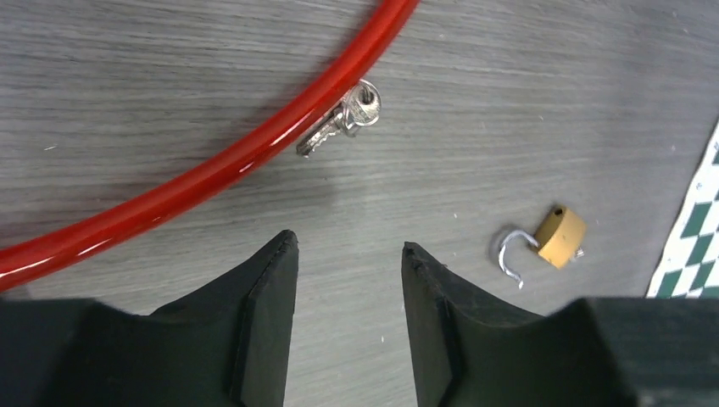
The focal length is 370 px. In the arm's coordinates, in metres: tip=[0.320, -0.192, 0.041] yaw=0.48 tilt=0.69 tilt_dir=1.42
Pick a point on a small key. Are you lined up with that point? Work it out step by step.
Small key: at (355, 114)
Spot straight below the gripper: (323, 223)
Gap right in the picture ≈ 0.015 m
Gap up in the picture ≈ 0.051 m
Picture right, in the arm's axes = (cos(yaw), sin(yaw)) = (cos(0.48), sin(0.48)) = (0.887, 0.462)
Picture up, in the arm's axes = (-sin(yaw), cos(yaw)) = (-0.462, 0.887)
Move = gap right · picture right + gap up · picture up = 0.015 · (0.887, 0.462) + 0.051 · (-0.462, 0.887) = (-0.010, 0.052) m
Target = tip + move = (0.320, -0.192) + (-0.010, 0.052) = (0.310, -0.140) m
Distance to move = √((-0.010)² + 0.052²) = 0.053 m
Lined up (within 0.02 m)? 0.053 ≥ 0.02, so no
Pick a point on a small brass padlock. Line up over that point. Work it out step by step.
Small brass padlock: at (555, 242)
Spot straight below the gripper: (323, 223)
Gap right in the picture ≈ 0.162 m
Gap up in the picture ≈ -0.038 m
Picture right, in the arm's axes = (cos(yaw), sin(yaw)) = (cos(0.48), sin(0.48)) = (0.887, 0.462)
Picture up, in the arm's axes = (-sin(yaw), cos(yaw)) = (-0.462, 0.887)
Move = gap right · picture right + gap up · picture up = 0.162 · (0.887, 0.462) + (-0.038) · (-0.462, 0.887) = (0.161, 0.041) m
Target = tip + move = (0.320, -0.192) + (0.161, 0.041) = (0.481, -0.151) m
Distance to move = √(0.161² + 0.041²) = 0.166 m
Lined up before moving (within 0.02 m)? 0.166 ≥ 0.02, so no
